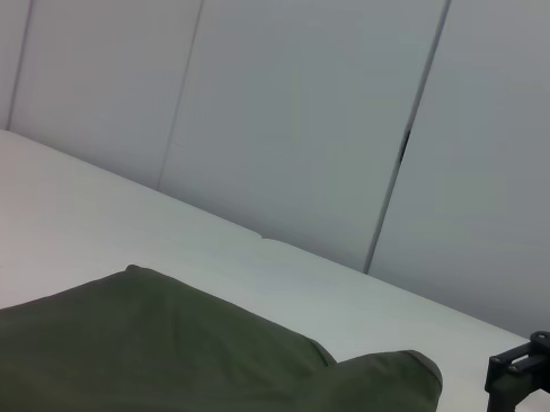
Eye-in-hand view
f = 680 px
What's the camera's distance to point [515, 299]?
Roughly 33.4 in
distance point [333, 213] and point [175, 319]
Roughly 21.7 in
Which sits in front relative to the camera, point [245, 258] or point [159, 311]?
Point [159, 311]
